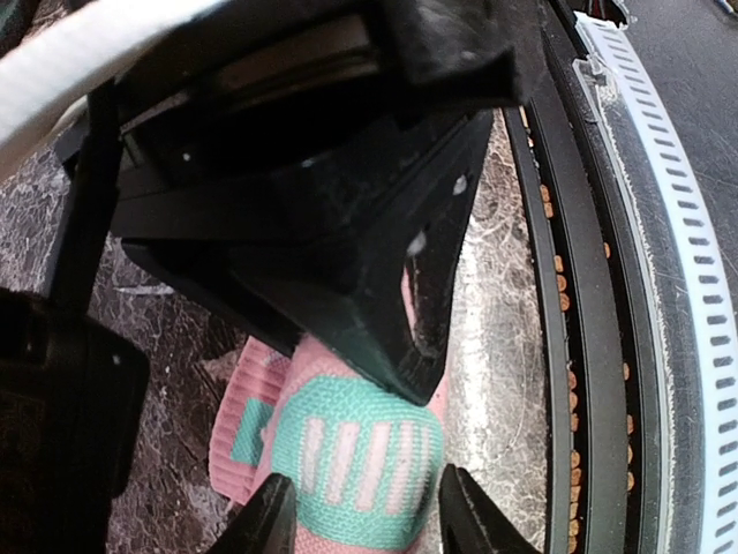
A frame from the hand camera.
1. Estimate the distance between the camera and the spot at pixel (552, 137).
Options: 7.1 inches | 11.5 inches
7.1 inches
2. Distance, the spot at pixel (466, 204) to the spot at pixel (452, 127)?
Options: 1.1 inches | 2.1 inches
1.1 inches
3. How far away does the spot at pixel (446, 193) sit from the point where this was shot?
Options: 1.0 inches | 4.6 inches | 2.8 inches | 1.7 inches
2.8 inches
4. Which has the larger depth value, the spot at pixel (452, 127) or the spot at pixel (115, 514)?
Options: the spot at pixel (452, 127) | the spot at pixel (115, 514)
the spot at pixel (115, 514)
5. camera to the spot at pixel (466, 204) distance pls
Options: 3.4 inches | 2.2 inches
3.4 inches
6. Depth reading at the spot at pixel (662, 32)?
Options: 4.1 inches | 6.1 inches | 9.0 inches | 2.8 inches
9.0 inches
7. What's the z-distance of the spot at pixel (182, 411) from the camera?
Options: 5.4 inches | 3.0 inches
5.4 inches
